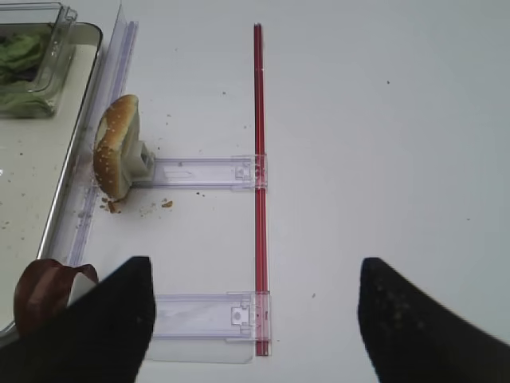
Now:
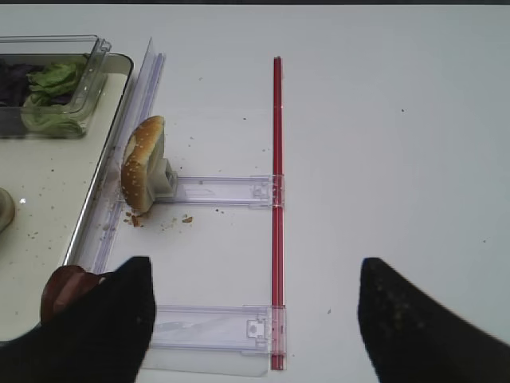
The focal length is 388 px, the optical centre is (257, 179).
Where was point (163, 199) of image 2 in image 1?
[141, 183]
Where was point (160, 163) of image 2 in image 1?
[135, 145]
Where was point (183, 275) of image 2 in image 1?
[164, 263]
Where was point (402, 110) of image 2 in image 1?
[387, 82]
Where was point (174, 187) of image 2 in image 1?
[151, 170]
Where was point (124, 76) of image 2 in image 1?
[93, 47]
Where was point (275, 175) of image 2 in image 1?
[257, 155]
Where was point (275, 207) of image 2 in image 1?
[258, 188]
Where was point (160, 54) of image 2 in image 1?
[132, 22]
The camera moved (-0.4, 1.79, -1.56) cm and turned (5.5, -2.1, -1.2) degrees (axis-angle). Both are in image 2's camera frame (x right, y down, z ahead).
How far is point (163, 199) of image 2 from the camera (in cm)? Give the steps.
Same point in image 1: (141, 183)
Lens distortion: small
With the camera's turn undone = (141, 183) rotated by (-5.5, 2.1, 1.2) degrees = (155, 218)
Shift in y = 218 - 199 = 19 px
Pixels from centre = 218 - 179 = 39 px
Depth = (focal length * move down - pixels from centre * move ahead) / shift = (388 * 1.79 - 39 * (-1.56)) / 19 = (694.52 - (-60.84)) / 19 = 755.36 / 19 = 39.8 cm
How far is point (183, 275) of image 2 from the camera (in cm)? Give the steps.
Same point in image 1: (164, 263)
Lens distortion: small
With the camera's turn undone = (164, 263) rotated by (-5.5, 2.1, 1.2) degrees = (175, 300)
Shift in y = 300 - 275 = 25 px
Pixels from centre = 300 - 179 = 121 px
Depth = (focal length * move down - pixels from centre * move ahead) / shift = (388 * 1.79 - 121 * (-1.56)) / 25 = (694.52 - (-188.76)) / 25 = 883.28 / 25 = 35.3 cm
